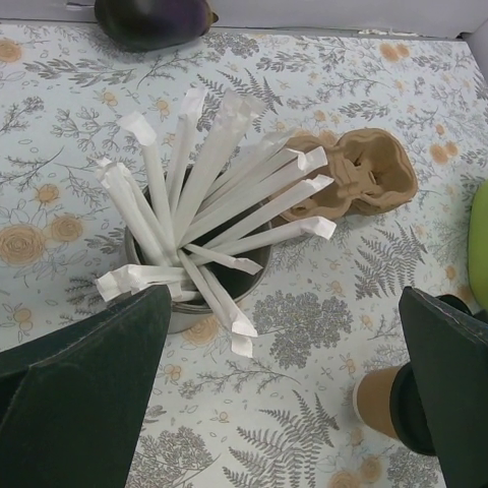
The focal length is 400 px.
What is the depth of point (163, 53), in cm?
49.3
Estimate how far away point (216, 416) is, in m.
0.39
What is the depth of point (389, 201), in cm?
48.7
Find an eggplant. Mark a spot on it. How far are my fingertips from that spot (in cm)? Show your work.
Where the fingertips would meet: at (285, 296), depth: about 14.9 cm
Eggplant: at (137, 24), depth: about 42.9 cm
Ahead = object depth - fingertip depth = 42.9 - 14.9 = 28.0 cm
Right of the fingertips: about -16.3 cm
Down from the fingertips: about -26.0 cm
Total distance = sqrt(ahead^2 + right^2 + down^2) = sqrt(28.0^2 + (-16.3)^2 + (-26.0)^2) = 41.5 cm
